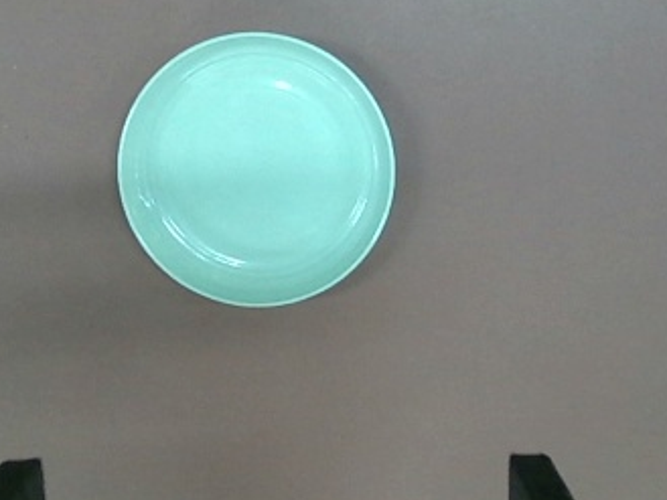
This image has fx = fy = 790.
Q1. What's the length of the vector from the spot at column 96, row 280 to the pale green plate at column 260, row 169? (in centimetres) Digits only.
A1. 15.6

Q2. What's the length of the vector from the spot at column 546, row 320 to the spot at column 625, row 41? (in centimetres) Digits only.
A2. 21.5

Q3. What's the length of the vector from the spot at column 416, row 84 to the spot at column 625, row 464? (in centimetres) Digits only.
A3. 34.2

